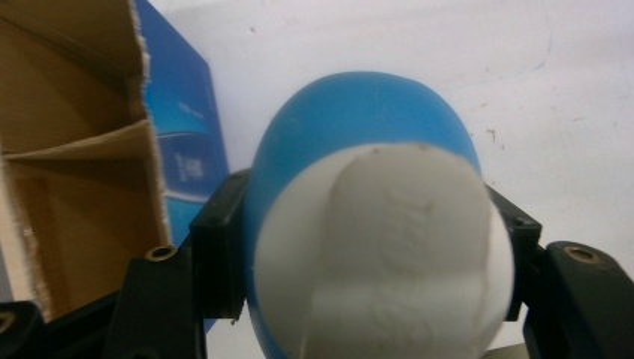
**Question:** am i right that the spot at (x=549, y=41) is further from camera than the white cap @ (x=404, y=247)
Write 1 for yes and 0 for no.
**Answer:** 1

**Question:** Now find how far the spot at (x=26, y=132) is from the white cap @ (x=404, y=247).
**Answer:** About 278 mm apart.

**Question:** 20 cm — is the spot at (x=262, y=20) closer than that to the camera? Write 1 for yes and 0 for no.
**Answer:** 0

